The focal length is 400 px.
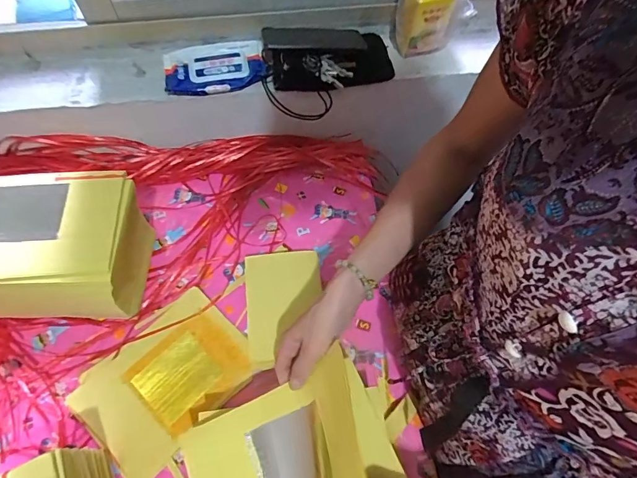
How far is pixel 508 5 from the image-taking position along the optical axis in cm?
29.3

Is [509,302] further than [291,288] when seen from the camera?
No

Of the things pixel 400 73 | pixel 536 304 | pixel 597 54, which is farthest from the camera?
pixel 400 73

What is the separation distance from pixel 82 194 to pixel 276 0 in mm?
420

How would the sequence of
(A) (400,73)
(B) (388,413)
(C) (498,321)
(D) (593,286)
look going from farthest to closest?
(A) (400,73), (B) (388,413), (C) (498,321), (D) (593,286)

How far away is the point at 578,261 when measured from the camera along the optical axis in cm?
21.9

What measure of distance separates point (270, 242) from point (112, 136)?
354 mm

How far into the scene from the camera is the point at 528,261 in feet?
0.794

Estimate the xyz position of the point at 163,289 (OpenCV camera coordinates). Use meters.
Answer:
(-0.254, 0.082, 0.631)

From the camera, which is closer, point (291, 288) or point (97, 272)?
point (97, 272)

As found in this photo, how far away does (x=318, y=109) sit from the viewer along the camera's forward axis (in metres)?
0.685

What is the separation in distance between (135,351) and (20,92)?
0.488 m

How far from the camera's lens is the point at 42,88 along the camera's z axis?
25.82 inches

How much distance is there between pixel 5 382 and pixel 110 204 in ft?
0.976

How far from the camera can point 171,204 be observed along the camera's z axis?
27.70 inches

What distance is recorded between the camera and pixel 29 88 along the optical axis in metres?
0.660

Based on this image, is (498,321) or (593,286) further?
(498,321)

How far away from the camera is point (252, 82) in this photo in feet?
2.107

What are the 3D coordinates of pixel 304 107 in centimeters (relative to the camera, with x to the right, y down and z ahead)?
(-2.6, -23.0, 68.8)

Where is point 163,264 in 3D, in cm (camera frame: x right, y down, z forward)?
(-26.3, 4.2, 65.3)

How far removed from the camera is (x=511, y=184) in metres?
0.249

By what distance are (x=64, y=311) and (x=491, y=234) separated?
0.594 meters

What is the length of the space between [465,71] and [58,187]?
0.660 metres
